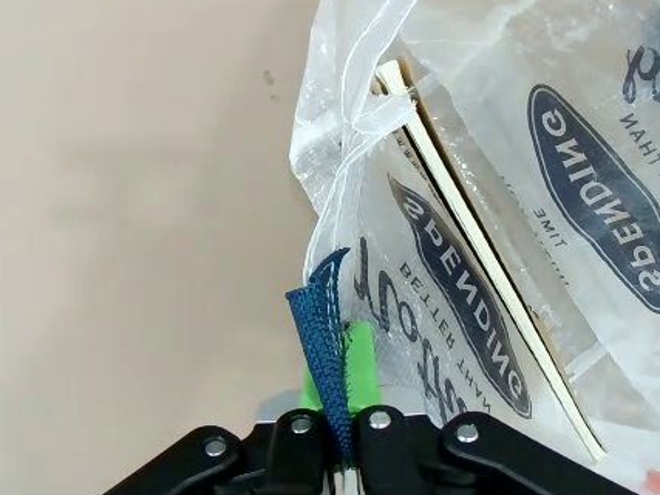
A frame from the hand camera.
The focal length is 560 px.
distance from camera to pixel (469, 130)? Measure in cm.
33.2

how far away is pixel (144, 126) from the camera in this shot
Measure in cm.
33.6

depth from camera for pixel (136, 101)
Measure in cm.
33.4

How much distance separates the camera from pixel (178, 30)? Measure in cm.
33.1

